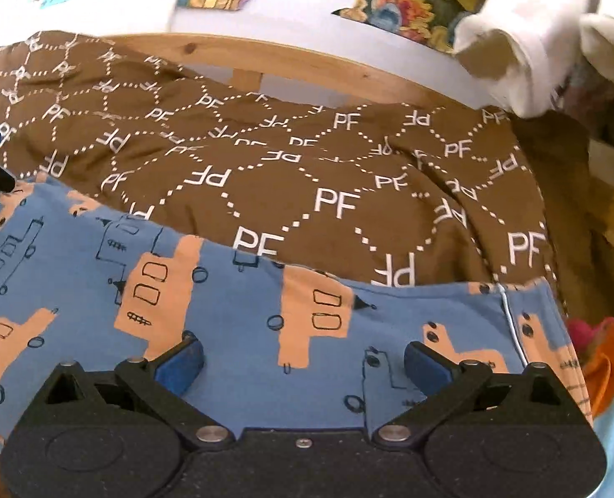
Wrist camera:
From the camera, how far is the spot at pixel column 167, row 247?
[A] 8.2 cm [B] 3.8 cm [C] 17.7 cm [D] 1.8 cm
C
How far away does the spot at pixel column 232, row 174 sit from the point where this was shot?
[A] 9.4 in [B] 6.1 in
A
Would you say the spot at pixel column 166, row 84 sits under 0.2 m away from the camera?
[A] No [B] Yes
A
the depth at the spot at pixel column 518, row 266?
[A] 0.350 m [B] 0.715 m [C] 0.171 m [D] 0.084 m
C
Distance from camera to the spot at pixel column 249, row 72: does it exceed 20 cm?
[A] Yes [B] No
A
